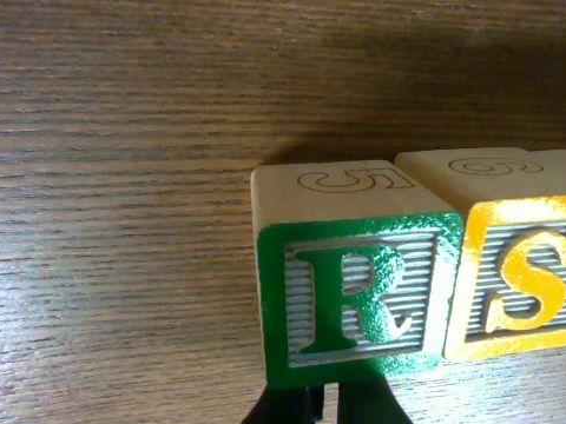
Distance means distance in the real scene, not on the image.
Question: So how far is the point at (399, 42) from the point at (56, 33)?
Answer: Roughly 61 millimeters

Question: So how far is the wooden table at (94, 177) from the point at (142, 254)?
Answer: Roughly 19 millimeters

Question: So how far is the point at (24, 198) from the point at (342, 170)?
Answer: Roughly 62 millimeters

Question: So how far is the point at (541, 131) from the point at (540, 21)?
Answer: Roughly 23 millimeters

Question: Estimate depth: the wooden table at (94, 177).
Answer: Roughly 78 millimeters

